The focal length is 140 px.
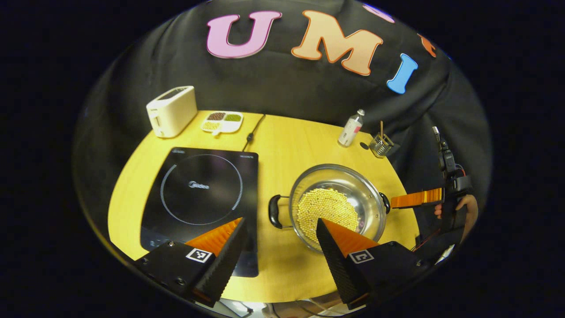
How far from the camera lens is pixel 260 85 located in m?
0.505

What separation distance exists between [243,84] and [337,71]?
0.400 meters

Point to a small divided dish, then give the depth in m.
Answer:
(222, 121), 0.519 m

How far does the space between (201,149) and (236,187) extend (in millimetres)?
167

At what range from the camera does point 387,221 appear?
31.2cm

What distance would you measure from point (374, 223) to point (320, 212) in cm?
14.7

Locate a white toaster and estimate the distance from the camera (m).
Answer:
(172,110), 0.336 m

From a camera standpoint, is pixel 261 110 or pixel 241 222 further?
pixel 261 110

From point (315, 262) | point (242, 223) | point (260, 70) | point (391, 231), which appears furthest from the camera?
point (260, 70)

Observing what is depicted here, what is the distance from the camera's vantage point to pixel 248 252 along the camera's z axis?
203mm

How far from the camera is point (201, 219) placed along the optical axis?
0.218 metres

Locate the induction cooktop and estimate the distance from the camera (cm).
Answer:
(203,194), 25.9 cm

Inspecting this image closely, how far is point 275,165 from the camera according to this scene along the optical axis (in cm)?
42.0

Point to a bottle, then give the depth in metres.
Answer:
[351, 129], 0.492 metres

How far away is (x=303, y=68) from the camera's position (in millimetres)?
445

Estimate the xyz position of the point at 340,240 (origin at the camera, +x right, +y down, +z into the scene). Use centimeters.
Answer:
(4.8, 7.5, 9.4)

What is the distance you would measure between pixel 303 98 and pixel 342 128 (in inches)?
11.17

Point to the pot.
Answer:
[337, 205]

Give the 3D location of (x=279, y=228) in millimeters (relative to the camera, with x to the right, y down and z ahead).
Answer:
(-9, 142, 241)

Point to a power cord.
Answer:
[251, 135]

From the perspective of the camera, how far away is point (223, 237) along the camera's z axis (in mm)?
97

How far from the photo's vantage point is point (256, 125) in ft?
1.823

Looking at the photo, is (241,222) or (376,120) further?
(376,120)
